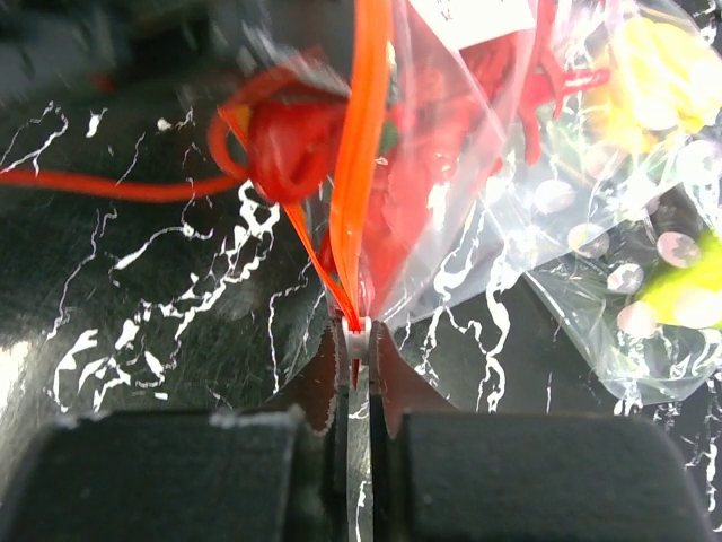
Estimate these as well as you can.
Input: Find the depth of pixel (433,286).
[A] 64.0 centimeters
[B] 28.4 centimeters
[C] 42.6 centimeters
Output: [B] 28.4 centimeters
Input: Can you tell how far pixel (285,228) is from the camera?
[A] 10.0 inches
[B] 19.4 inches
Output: [A] 10.0 inches
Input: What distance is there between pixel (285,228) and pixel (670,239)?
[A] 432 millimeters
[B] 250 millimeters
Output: [B] 250 millimeters
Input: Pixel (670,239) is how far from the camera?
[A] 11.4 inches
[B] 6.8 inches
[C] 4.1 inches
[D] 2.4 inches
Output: [A] 11.4 inches
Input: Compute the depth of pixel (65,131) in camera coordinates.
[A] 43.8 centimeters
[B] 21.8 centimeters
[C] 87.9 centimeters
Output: [B] 21.8 centimeters
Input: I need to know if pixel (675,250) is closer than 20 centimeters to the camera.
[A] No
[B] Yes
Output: [A] No
